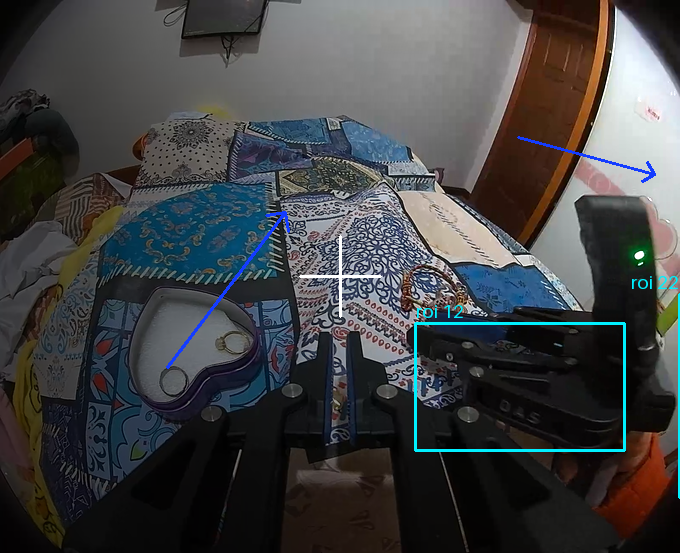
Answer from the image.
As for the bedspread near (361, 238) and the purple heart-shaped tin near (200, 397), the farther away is the bedspread.
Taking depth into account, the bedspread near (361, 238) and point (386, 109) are 1.547 metres apart.
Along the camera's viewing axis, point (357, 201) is 0.347 metres out.
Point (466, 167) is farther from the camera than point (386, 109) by 0.565 metres.
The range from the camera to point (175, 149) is 0.445 metres.
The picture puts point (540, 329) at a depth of 0.126 metres.
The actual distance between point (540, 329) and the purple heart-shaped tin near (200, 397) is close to 0.220 metres.
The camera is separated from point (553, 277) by 0.317 metres.
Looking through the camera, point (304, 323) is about 0.200 metres away.
